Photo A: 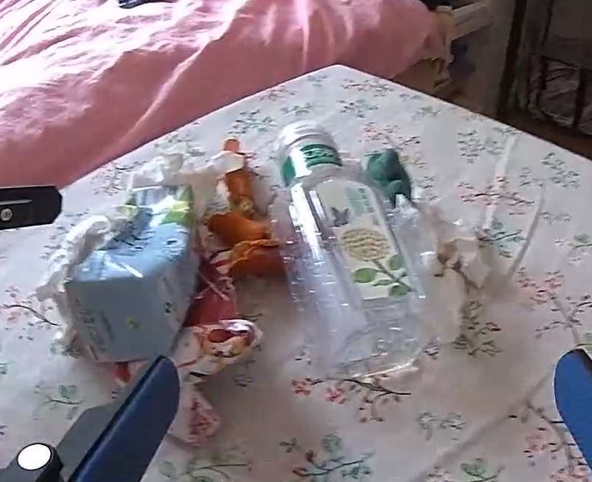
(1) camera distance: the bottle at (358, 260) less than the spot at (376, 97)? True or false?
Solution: true
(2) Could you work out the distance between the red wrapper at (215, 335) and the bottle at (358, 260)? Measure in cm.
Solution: The actual distance between the red wrapper at (215, 335) and the bottle at (358, 260) is close to 7.8 cm.
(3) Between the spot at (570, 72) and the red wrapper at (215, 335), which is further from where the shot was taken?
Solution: Comparing how far the red wrapper at (215, 335) and the spot at (570, 72) are from the camera, the farther is the spot at (570, 72).
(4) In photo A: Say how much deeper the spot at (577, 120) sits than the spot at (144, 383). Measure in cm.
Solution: The distance from the camera to the spot at (577, 120) exceeds that to the spot at (144, 383) by 110.8 cm.
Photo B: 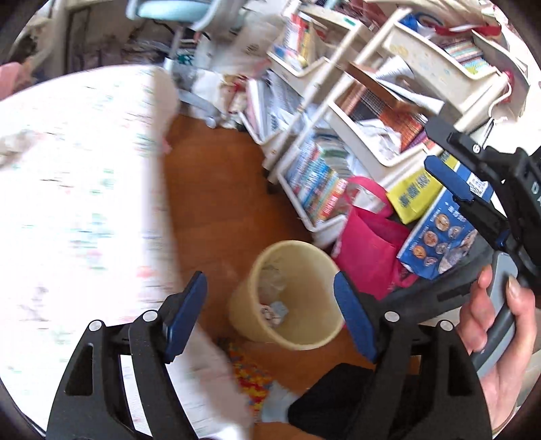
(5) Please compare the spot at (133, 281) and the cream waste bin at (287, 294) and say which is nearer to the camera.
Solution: Of the two, the spot at (133, 281) and the cream waste bin at (287, 294), the one nearest the camera is the spot at (133, 281).
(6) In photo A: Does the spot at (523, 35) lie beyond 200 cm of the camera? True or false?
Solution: false
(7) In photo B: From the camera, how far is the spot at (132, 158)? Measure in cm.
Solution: The camera sees the spot at (132, 158) at a depth of 16.2 cm.
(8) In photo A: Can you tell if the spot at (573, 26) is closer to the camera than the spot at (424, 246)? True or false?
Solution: false
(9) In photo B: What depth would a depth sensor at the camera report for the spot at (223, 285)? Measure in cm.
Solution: The distance from the camera to the spot at (223, 285) is 57.3 cm.
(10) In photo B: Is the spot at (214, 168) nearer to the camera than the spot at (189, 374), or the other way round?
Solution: Looking at the spot at (189, 374) and the spot at (214, 168), what sits nearer the lens is the spot at (189, 374).
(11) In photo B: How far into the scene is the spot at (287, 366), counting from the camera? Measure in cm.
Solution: From the look of it, the spot at (287, 366) is 51.1 cm from the camera.
